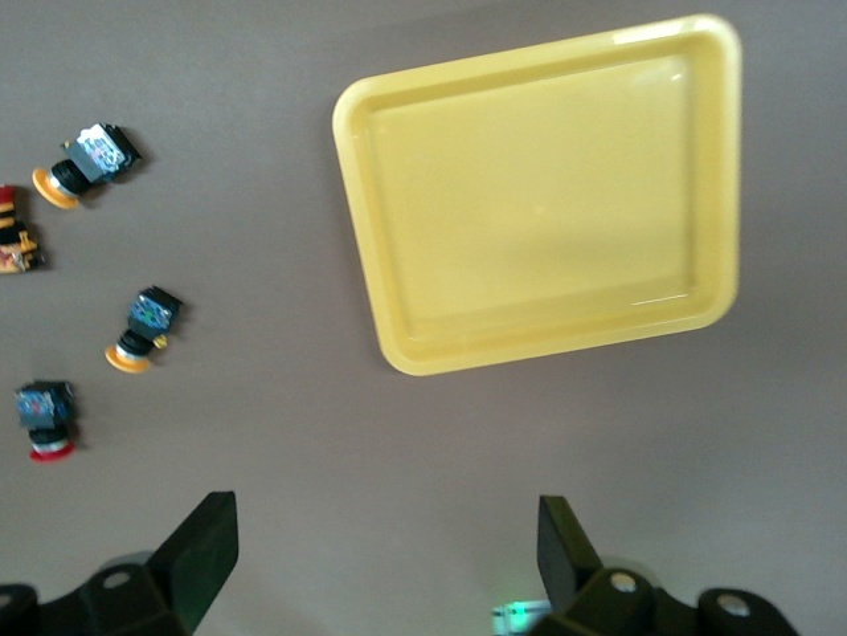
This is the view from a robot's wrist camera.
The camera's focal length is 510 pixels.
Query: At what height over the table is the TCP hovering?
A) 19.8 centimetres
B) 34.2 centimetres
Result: B
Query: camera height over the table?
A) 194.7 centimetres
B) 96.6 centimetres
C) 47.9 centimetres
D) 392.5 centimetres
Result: C
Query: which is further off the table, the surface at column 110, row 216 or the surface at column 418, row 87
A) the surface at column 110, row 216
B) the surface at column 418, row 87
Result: B
